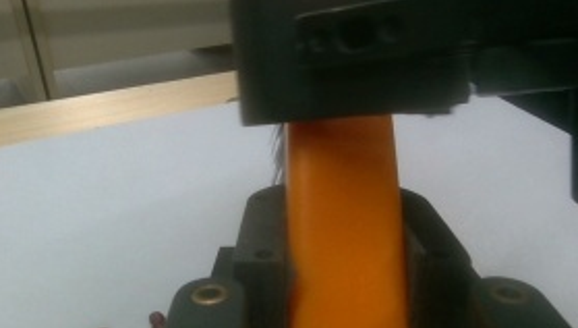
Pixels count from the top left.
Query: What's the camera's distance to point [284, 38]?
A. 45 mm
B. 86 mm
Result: B
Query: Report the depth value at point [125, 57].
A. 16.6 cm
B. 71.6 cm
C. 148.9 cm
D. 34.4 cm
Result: C
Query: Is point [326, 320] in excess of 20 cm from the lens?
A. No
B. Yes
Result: A
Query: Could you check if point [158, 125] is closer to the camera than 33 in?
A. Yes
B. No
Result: A
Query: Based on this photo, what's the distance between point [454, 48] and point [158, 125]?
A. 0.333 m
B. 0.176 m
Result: A
